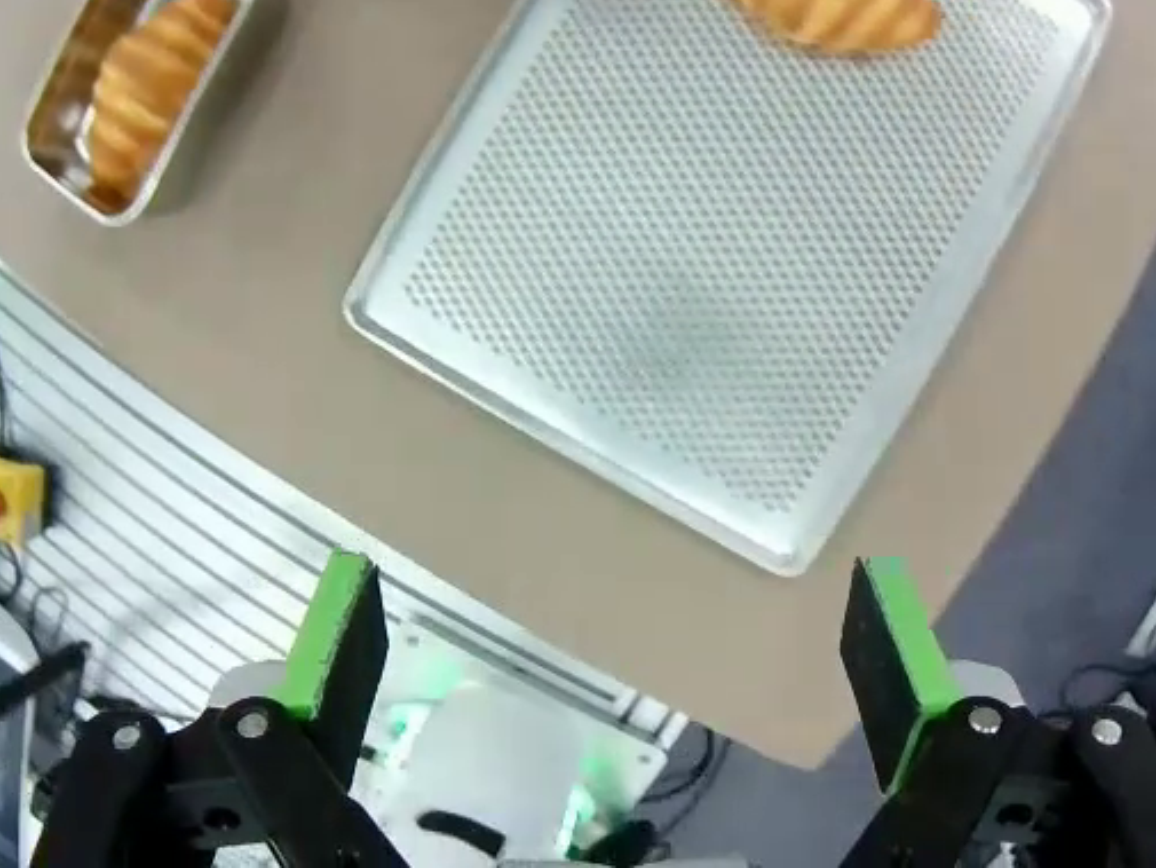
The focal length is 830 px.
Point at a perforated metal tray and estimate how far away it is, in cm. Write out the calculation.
Location: (694, 248)
Edges: (506, 25), (971, 296)
Apparent size = sqrt((971 - 506)**2 + (296 - 25)**2) = 538 px
True size ~ 30.8 cm
Depth = focal length * true size / apparent size = 830 * 30.8 / 538 = 47.5 cm
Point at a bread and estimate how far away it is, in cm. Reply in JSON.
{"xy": [154, 65], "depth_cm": 43.2}
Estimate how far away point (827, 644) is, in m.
0.472
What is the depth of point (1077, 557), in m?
1.333
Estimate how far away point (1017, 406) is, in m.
0.454
